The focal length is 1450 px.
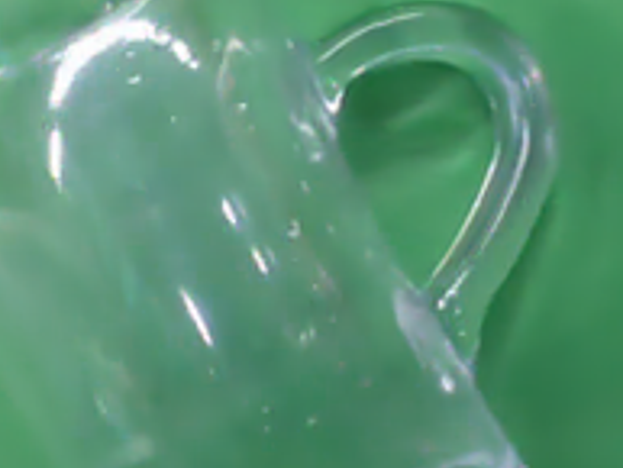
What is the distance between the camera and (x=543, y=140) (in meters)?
0.300

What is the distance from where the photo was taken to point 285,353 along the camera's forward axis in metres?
0.294

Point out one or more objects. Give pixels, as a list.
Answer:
- clear cup [166,246]

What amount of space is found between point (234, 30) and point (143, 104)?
24mm

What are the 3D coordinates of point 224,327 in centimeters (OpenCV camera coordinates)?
(-1.7, 1.9, 29.5)

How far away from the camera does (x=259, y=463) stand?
11.59 inches

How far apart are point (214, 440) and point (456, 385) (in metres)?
0.049

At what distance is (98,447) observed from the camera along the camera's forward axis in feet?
0.990

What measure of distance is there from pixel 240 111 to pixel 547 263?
0.070 meters

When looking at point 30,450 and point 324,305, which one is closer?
point 324,305

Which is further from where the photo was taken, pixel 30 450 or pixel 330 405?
pixel 30 450

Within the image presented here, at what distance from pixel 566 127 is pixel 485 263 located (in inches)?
1.29

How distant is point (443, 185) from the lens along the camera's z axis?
0.304 meters

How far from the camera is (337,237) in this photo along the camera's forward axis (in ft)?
0.964

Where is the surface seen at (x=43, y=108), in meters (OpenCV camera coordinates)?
(-0.055, -0.026, 0.300)

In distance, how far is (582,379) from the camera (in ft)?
0.982

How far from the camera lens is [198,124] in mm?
296
